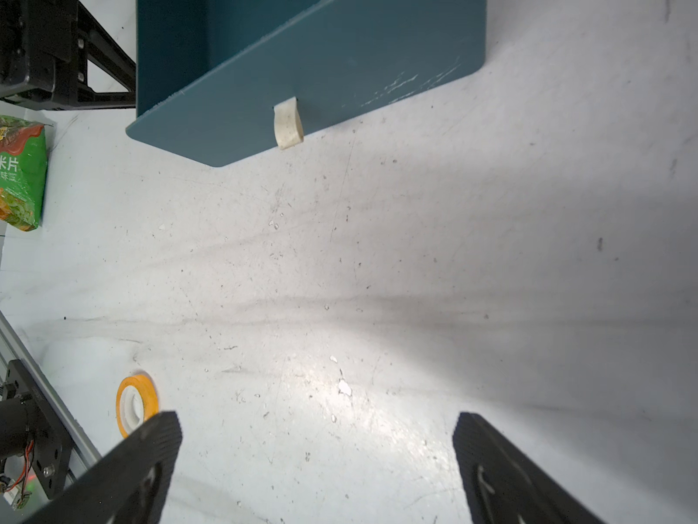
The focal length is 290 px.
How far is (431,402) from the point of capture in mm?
147

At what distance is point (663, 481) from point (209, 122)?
9.56 inches

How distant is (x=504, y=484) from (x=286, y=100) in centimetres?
16.5

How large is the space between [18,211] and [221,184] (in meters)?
0.39

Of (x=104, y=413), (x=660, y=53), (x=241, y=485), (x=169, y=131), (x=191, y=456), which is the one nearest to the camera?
(x=660, y=53)

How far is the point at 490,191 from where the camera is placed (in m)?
0.14

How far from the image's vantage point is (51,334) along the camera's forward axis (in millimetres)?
329

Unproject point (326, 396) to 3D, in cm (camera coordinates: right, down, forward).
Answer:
(-1.4, 7.3, 17.0)

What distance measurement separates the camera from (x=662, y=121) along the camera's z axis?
0.12 m

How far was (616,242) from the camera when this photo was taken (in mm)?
124

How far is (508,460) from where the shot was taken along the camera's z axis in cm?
7.8

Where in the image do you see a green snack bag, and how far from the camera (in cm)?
(11, 172), 34.0 cm

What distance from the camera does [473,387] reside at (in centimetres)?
14.0

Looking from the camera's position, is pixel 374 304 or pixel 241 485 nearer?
pixel 374 304

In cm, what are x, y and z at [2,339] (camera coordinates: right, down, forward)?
(-54.6, 11.4, 40.1)

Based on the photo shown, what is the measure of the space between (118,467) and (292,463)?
133 mm

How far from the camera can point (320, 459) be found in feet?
0.55

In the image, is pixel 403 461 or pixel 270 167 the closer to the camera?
pixel 403 461
